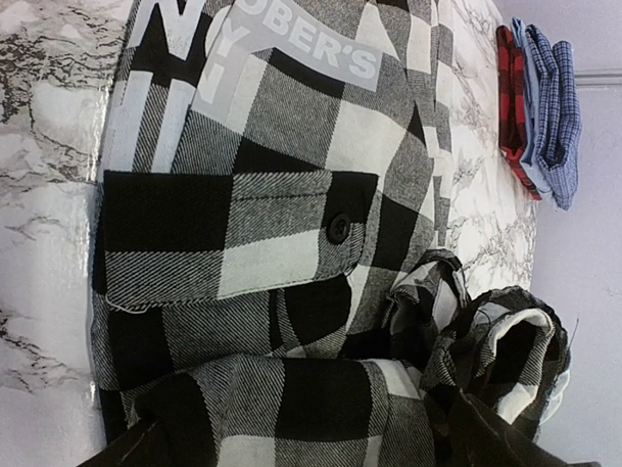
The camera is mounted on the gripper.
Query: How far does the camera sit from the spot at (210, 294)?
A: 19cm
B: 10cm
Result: B: 10cm
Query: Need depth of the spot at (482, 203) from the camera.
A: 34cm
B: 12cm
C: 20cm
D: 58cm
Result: A: 34cm
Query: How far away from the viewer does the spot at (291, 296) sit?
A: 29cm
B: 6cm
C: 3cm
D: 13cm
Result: D: 13cm
